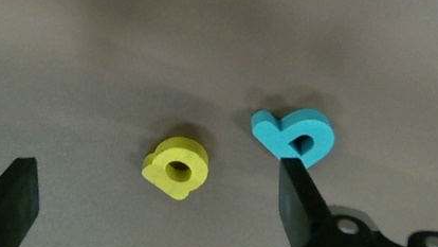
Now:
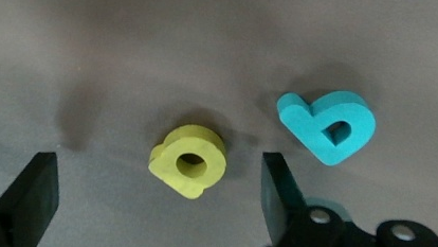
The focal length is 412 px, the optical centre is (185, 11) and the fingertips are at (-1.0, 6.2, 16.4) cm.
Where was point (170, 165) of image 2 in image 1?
[160, 171]
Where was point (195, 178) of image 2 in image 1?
[181, 182]
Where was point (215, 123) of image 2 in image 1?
[198, 135]
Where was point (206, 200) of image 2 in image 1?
[192, 201]
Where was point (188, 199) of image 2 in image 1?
[176, 200]
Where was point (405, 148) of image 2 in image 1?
[362, 158]
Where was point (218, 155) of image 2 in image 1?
[201, 163]
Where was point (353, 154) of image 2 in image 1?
[315, 163]
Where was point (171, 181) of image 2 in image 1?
[161, 185]
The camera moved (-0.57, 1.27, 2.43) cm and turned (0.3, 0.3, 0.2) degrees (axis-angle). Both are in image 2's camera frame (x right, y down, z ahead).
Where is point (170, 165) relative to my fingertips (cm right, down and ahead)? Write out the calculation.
Match in image 1: (160, 171)
Lens distortion: small
Without the rotation = (160, 171) rotated by (-0.3, -0.3, -0.2) degrees = (158, 174)
Parallax in x = 158 - 170 = -12 px
Pixels from centre = 158 - 185 = -27 px
Depth = (focal length * move right - pixels from centre * move ahead) / parallax = (412 * (-0.57) - (-27) * 2.43) / (-12) = (-234.84 - (-65.61)) / (-12) = -169.23 / (-12) = 14.1 cm
Right of the camera = (x - centre x) * depth / focal length = (170 - 185) * 14.1 / 412 = -0.5 cm
Down from the camera = (y - centre y) * depth / focal length = (165 - 11) * 14.1 / 412 = 5.3 cm
From the fingertips = (right, down, depth) - fingertips = (-0.5, 5.3, 14.1) - (-1.0, 6.2, 16.4) = (0.5, -0.9, -2.3) cm
Between the fingers? maybe
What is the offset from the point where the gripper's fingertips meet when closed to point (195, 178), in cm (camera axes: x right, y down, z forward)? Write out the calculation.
Match in image 1: (181, 182)
Lens distortion: small, but there's too little parallax to triangulate reliably
Depth: about 15.1 cm
Right of the camera = (x - centre x) * depth / focal length = (195 - 185) * 15.1 / 412 = 0.4 cm
Down from the camera = (y - centre y) * depth / focal length = (178 - 11) * 15.1 / 412 = 6.1 cm
From the fingertips = (right, down, depth) - fingertips = (0.4, 6.1, 15.1) - (-1.0, 6.2, 16.4) = (1.4, -0.1, -1.3) cm
Between the fingers? yes
